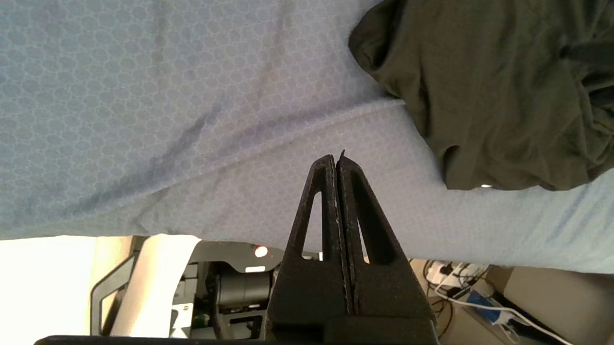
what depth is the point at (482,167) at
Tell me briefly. Looks like 0.293 m.
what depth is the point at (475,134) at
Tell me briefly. Looks like 0.258 m.
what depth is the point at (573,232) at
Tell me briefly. Looks like 0.453 m.
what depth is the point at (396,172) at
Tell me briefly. Looks like 0.277 m.
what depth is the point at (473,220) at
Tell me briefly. Looks like 0.357 m.
